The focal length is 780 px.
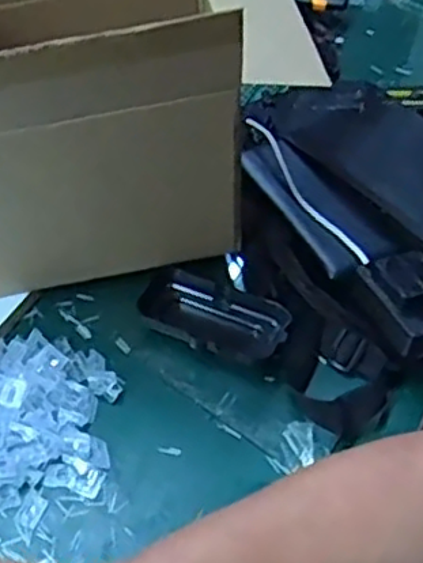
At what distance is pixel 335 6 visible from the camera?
0.827m

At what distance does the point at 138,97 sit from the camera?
0.459m

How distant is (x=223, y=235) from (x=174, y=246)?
1.48 inches

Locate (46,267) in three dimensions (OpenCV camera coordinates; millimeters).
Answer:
(-123, -11, 578)

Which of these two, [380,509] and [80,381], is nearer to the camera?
[380,509]

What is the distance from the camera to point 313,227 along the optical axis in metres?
0.625

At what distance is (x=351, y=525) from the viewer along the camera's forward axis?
0.420 metres

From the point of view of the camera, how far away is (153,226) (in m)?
0.567

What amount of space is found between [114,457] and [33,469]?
56 millimetres

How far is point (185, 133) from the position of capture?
486mm

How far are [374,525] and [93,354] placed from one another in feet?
0.791

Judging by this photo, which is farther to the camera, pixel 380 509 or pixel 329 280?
pixel 329 280

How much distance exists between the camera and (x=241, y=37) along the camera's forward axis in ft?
1.446

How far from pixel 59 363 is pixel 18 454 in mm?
76

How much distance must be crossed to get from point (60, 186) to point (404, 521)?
0.959 ft

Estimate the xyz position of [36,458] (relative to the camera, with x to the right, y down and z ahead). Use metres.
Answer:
(-0.118, 0.119, 0.516)

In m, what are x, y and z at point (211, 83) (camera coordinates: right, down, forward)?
(0.000, -0.116, 0.463)

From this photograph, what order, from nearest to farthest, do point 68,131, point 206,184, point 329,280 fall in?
1. point 68,131
2. point 206,184
3. point 329,280

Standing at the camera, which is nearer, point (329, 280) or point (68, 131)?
point (68, 131)

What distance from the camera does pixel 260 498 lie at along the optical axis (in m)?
0.438

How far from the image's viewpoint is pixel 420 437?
47.2cm

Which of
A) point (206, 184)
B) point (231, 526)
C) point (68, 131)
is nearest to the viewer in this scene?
point (231, 526)

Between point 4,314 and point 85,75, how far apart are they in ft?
0.719
